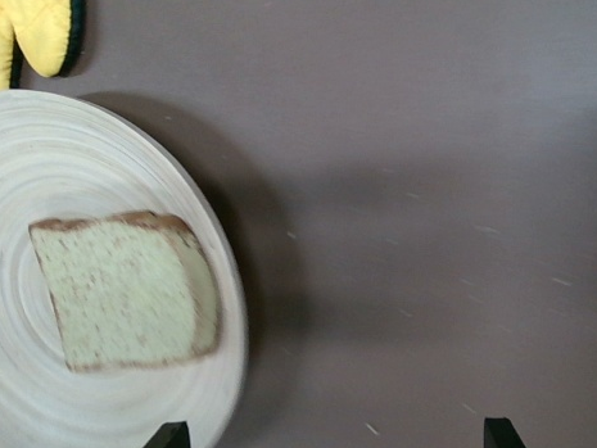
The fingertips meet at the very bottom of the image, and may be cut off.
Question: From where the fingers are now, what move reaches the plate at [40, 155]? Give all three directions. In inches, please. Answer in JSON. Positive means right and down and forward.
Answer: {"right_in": -8.6, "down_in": -4.0, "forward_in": 7.8}

